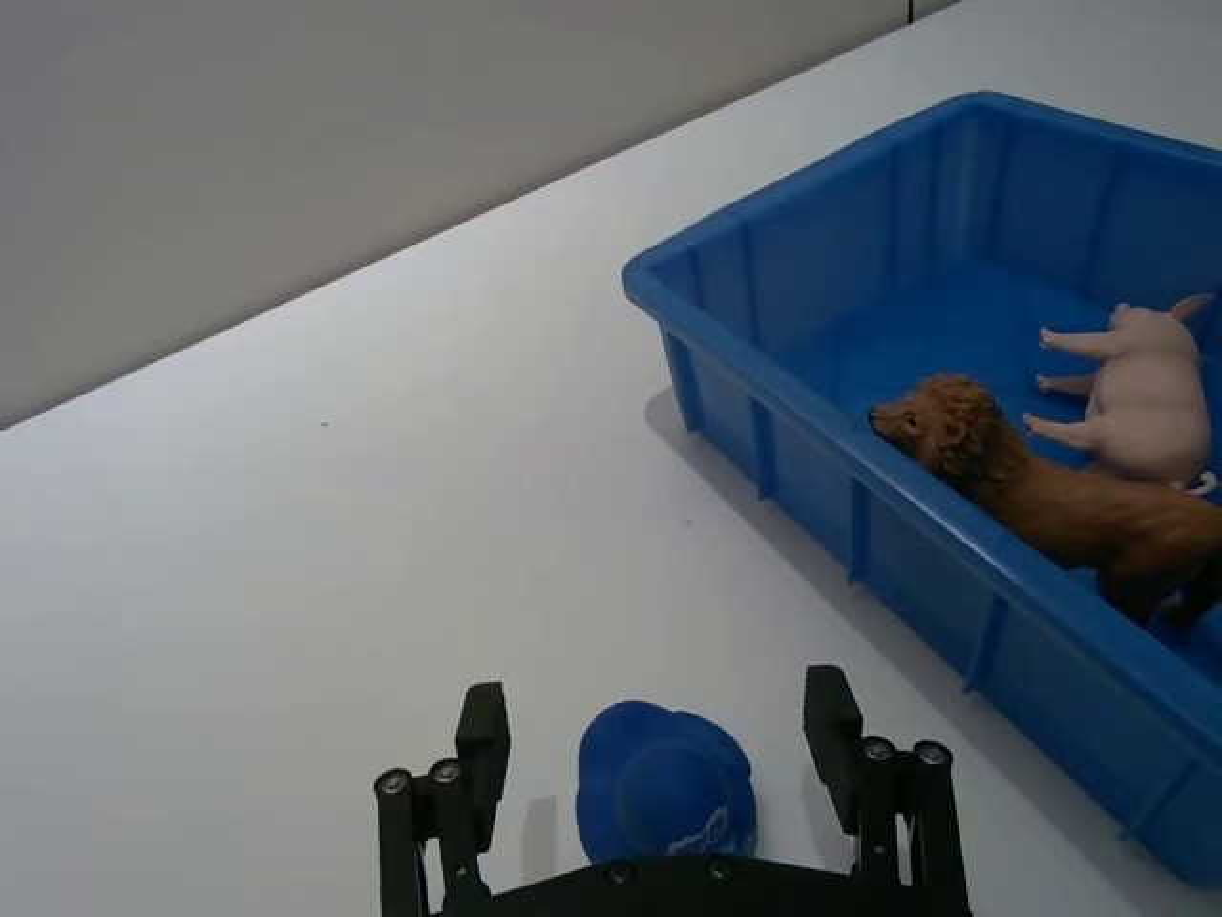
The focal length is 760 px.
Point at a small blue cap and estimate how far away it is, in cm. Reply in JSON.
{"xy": [663, 784], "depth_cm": 17.0}
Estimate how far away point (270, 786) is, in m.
0.231
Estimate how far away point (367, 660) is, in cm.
25.7
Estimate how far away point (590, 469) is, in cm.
29.9
